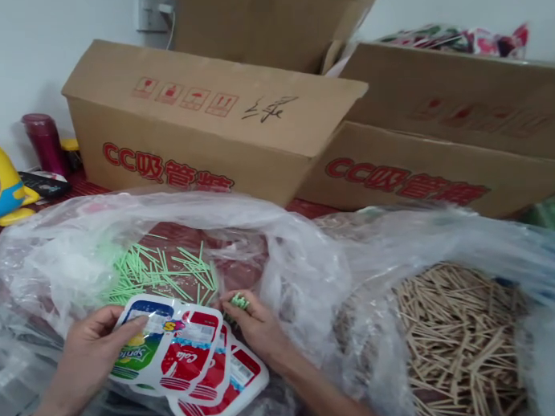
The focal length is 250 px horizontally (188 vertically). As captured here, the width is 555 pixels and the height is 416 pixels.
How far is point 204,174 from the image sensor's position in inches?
17.70

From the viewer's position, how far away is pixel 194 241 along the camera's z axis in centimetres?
50.3

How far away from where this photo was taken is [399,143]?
2.171 feet

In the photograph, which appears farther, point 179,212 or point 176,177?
point 176,177

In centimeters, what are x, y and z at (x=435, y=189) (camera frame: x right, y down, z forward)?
(31.7, -4.2, 73.4)

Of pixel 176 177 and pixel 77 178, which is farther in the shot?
pixel 77 178

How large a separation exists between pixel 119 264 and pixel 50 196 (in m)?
0.297

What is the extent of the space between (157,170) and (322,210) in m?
0.473

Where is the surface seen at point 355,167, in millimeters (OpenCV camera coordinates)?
(159, -114, 707)

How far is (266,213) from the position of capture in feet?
1.259

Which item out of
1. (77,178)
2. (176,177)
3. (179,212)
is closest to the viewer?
(179,212)

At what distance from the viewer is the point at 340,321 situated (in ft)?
1.339

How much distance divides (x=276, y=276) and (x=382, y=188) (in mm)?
440

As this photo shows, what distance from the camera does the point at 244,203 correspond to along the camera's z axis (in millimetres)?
382

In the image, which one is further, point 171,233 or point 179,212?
point 171,233

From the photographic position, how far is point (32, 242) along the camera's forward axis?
0.819 feet

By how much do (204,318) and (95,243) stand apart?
0.711 feet

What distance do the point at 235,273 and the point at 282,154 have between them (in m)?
0.277

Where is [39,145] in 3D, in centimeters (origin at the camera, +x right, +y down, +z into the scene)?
(-52.4, -20.7, 46.5)

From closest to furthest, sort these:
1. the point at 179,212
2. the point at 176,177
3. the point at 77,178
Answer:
the point at 179,212, the point at 176,177, the point at 77,178

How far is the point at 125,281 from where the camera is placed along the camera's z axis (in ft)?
1.158

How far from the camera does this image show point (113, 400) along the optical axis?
0.233 meters

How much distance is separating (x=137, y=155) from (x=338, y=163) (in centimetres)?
45.8
